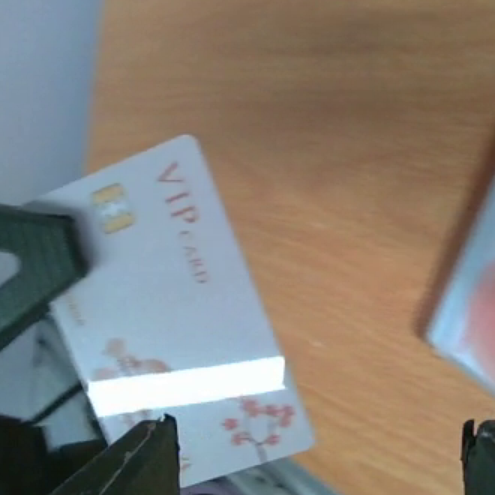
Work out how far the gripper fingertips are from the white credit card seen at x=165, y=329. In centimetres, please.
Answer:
6.9 cm
